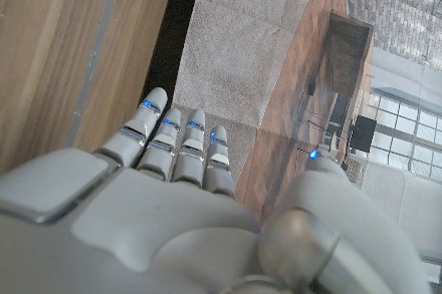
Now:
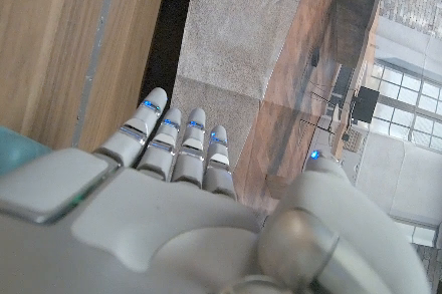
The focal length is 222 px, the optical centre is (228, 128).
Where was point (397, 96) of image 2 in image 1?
[395, 125]
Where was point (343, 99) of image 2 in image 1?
[340, 128]
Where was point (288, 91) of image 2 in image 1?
[285, 120]
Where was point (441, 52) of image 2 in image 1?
[436, 82]
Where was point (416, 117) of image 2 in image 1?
[415, 147]
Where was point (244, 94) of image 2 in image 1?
[241, 123]
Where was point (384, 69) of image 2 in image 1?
[380, 98]
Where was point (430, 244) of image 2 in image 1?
[437, 280]
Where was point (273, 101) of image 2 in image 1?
[270, 130]
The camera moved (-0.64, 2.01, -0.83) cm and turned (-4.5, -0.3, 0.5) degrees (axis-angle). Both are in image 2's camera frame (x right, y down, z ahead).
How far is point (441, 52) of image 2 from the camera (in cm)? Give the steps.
Match in image 1: (436, 82)
Lens distortion: small, but non-square pixels can throw off triangulation
Depth ≈ 57.5 cm
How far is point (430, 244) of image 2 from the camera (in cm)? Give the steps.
Match in image 1: (437, 280)
Lens distortion: small, but non-square pixels can throw off triangulation
Depth ≈ 59.9 cm
